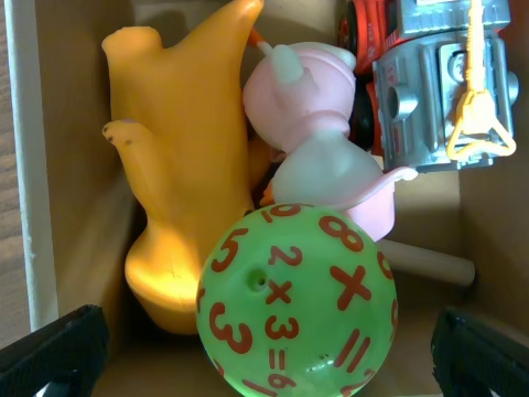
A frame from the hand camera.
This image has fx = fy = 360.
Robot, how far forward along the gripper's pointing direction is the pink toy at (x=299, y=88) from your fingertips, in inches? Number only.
3
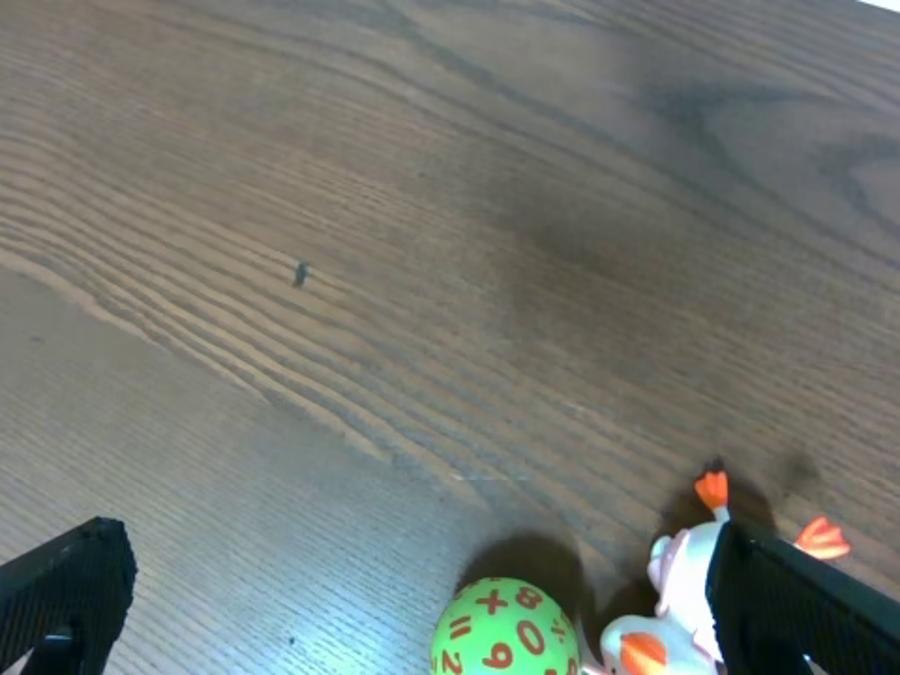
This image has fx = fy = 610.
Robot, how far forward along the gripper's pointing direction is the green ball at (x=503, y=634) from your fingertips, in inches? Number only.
4
